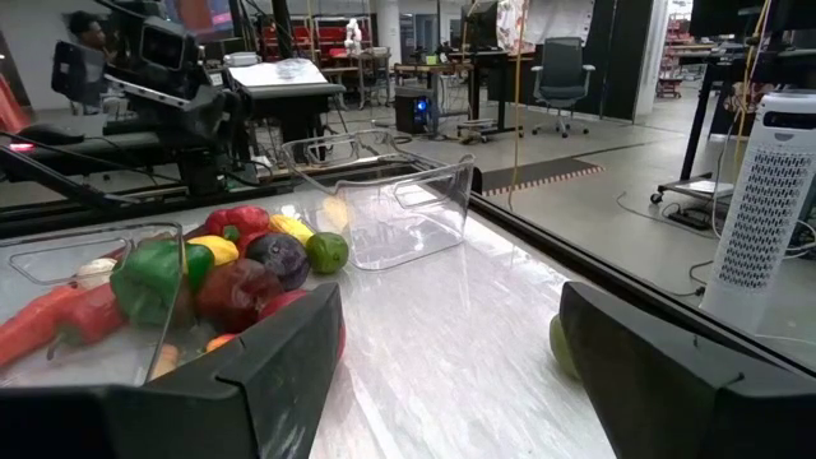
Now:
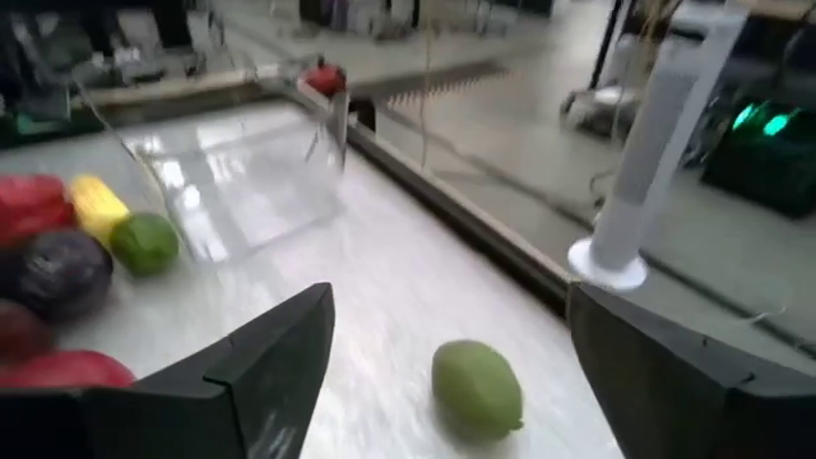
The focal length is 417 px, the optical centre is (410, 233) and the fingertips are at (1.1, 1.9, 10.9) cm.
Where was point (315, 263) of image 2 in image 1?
[445, 274]
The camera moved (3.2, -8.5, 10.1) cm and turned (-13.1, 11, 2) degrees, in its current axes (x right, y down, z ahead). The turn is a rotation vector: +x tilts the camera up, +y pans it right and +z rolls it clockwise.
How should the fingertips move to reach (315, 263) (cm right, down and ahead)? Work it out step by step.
In image 1: (445, 274)
Lens distortion: small
Without the rotation = (445, 274) rotated by (13.1, -11, -2) degrees = (364, 178)
Shift in y = 178 − 263 = -85 px
Pixels from centre = 178 − 233 = -55 px
Depth = (focal length × move down − pixels from centre × move ahead) ÷ shift = (417 × (-8.5) − (-55) × 10.1) ÷ (-85) = (-3544.5 − (-555.5)) ÷ (-85) = -2989 ÷ (-85) = 35.2 cm
Right of the camera = (x − centre x) × depth ÷ focal length = (315 − 410) × 35.2 ÷ 417 = -8.0 cm
Down from the camera = (y − centre y) × depth ÷ focal length = (263 − 233) × 35.2 ÷ 417 = 2.5 cm
From the fingertips = (right, down, depth) − fingertips = (-8.0, 2.5, 35.2) − (1.1, 1.9, 10.9) = (-9.1, 0.6, 24.3) cm
Between the fingers? no
